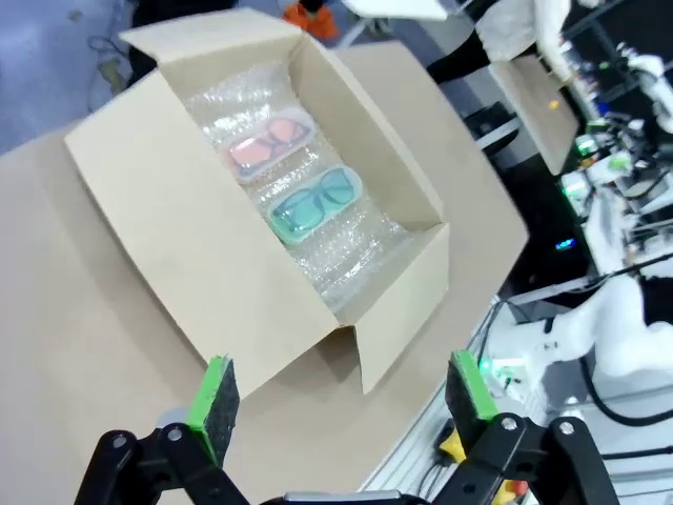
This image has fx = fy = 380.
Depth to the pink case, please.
49.1 cm
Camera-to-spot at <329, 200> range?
51.1 cm
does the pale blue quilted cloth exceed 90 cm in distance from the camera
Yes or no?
not found
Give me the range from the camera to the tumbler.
not in the image
